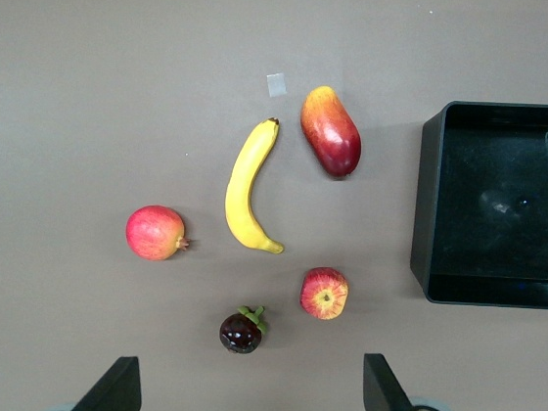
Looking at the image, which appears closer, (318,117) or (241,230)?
(318,117)

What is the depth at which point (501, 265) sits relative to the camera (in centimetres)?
54.3

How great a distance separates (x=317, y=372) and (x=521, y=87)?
50.5 cm

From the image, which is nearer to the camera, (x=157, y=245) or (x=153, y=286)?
(x=157, y=245)

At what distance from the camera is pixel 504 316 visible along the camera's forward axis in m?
0.553

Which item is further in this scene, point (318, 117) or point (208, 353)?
point (208, 353)

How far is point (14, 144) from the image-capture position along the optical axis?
56.8cm

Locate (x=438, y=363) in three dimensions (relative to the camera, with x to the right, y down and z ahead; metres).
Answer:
(0.253, 0.243, 0.567)

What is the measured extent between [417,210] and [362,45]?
24.1 cm

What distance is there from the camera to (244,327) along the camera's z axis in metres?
0.528

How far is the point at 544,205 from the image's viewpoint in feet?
1.741

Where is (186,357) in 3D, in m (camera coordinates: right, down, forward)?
(-0.139, 0.242, 0.592)

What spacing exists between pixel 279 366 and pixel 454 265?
30.6 centimetres

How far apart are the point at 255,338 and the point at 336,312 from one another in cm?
12.1

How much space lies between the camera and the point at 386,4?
1.691ft

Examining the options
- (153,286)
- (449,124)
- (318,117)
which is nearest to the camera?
(318,117)

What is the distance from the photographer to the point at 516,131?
1.714 feet

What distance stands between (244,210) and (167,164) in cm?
13.6

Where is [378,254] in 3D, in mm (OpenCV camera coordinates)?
(153, 73, 555)

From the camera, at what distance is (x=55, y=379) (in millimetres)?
610

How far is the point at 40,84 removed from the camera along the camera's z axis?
555 mm

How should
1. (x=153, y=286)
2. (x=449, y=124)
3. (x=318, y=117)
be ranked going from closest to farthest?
1. (x=318, y=117)
2. (x=449, y=124)
3. (x=153, y=286)

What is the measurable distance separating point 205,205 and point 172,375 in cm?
28.2
